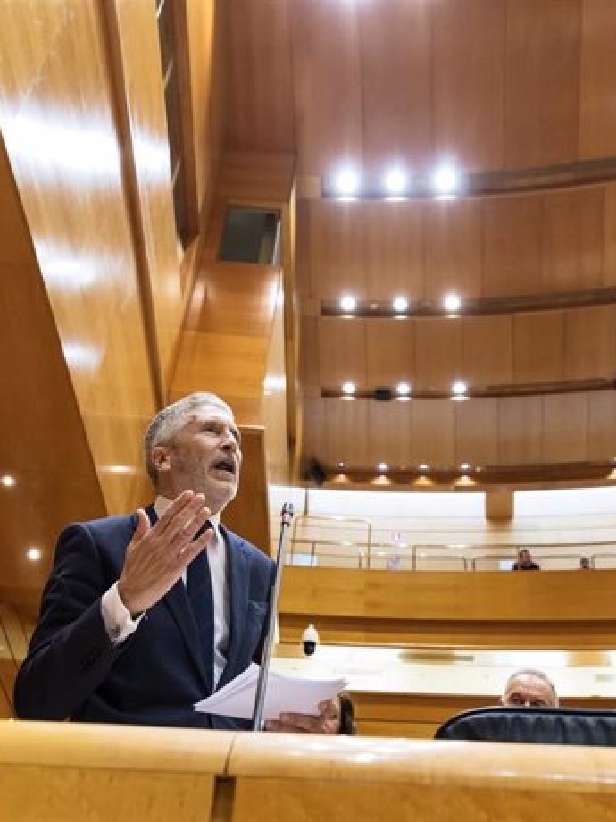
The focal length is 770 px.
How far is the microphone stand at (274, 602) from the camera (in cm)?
129.1
